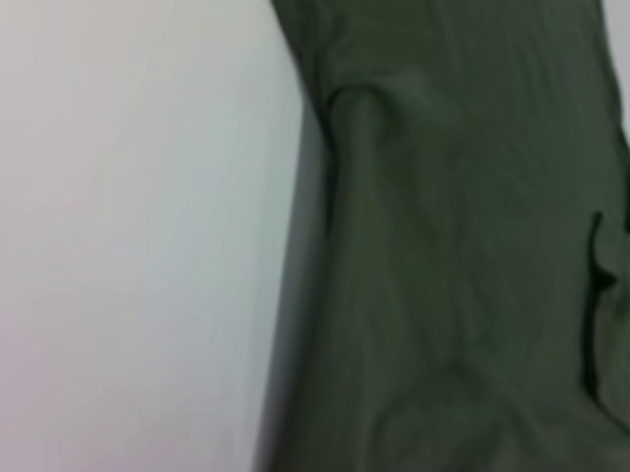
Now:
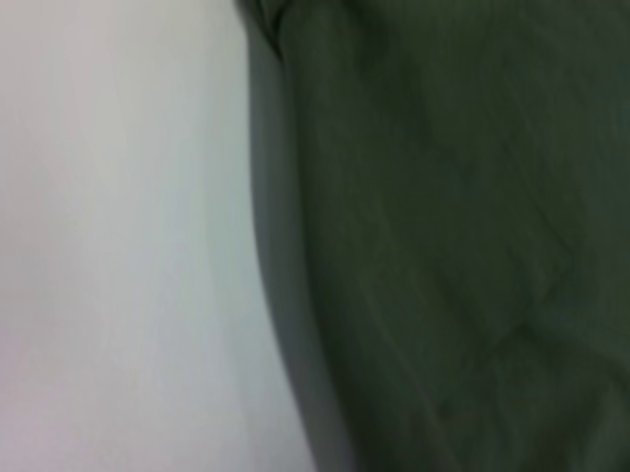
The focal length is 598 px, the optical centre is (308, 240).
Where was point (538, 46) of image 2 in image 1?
[484, 165]
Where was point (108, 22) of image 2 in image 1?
[225, 63]
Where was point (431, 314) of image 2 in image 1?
[398, 332]
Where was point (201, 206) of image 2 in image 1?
[263, 206]
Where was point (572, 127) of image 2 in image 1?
[500, 229]
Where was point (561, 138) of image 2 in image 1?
[492, 234]
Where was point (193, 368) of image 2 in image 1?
[243, 320]
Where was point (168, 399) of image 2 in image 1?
[225, 337]
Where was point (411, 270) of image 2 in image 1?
[390, 296]
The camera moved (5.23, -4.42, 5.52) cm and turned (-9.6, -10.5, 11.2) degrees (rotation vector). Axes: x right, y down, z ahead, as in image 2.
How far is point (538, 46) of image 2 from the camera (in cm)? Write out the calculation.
Same point in image 1: (484, 165)
Lens distortion: small
Corrected for the turn = (484, 165) rotated by (9.6, 10.5, -11.2) degrees = (590, 2)
Disparity in x = 590 - 538 = 52 px
Pixels from centre = 590 - 308 = 282 px
Depth = (focal length * move right - pixels from centre * move ahead) / disparity = (598 * 5.23 - 282 * 5.52) / 52 = (3127.54 - 1556.64) / 52 = 1570.9 / 52 = 30.2 cm
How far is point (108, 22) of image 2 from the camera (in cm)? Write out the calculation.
Same point in image 1: (225, 63)
Lens distortion: small
Corrected for the turn = (225, 63) rotated by (9.6, 10.5, -11.2) degrees = (288, -39)
Disparity in x = 288 - 108 = 180 px
Pixels from centre = 288 - 308 = -20 px
Depth = (focal length * move right - pixels from centre * move ahead) / disparity = (598 * 5.23 - (-20) * 5.52) / 180 = (3127.54 - (-110.4)) / 180 = 3237.94 / 180 = 18.0 cm
